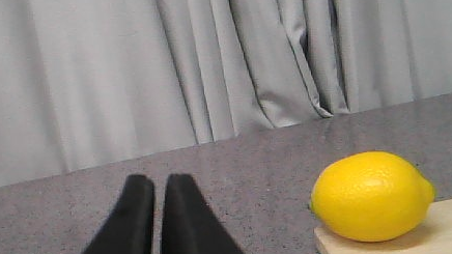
To pick up the lemon, how wide is it across? Tell me briefly.

Approximately 7.6 centimetres.

Give the depth of the lemon relative to the camera. Tell me briefly.

Close to 37.2 centimetres.

